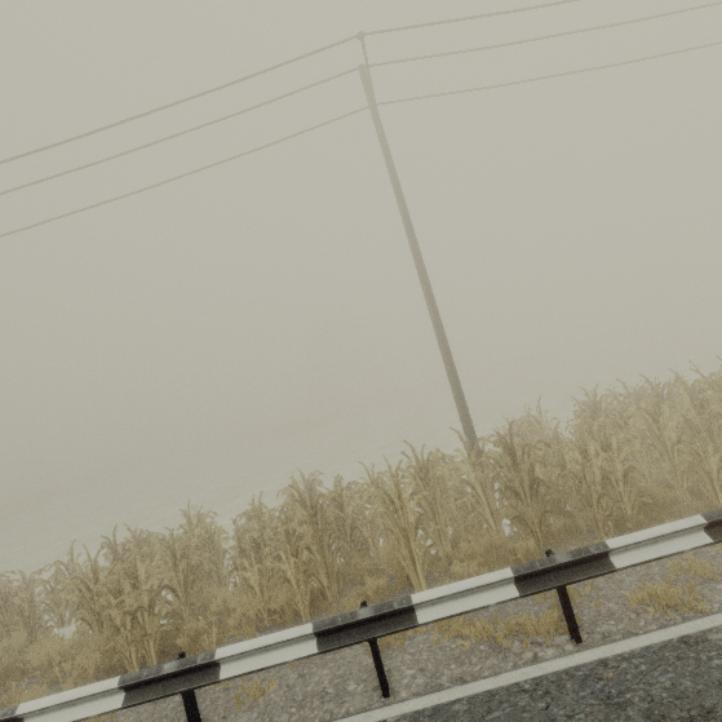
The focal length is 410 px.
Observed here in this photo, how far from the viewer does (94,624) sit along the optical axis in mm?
6357

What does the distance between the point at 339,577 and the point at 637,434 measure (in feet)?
21.2

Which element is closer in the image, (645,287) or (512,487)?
(512,487)

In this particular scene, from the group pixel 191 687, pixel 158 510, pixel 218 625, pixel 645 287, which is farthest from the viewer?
pixel 645 287

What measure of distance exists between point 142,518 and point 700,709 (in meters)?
27.3

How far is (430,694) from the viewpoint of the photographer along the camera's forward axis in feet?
12.9

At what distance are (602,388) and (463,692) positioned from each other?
959 inches

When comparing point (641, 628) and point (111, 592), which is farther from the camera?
point (111, 592)

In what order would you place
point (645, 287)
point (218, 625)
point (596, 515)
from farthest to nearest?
1. point (645, 287)
2. point (218, 625)
3. point (596, 515)

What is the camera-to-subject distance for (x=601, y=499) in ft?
20.7

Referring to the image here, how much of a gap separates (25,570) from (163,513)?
6.62 metres

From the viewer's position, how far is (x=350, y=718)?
12.8 feet

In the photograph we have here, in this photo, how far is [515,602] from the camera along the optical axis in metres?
5.26

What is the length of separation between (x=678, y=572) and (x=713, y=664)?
184cm

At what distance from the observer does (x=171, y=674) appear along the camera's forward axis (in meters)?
4.06

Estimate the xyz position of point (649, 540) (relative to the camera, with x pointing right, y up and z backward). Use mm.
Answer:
(2828, -1777, -4060)

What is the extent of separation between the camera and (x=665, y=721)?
300 cm

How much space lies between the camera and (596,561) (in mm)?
4133

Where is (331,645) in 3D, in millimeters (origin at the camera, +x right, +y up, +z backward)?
(-291, -2801, -4049)

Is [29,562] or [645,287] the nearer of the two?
[29,562]

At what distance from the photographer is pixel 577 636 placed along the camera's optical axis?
13.8 ft
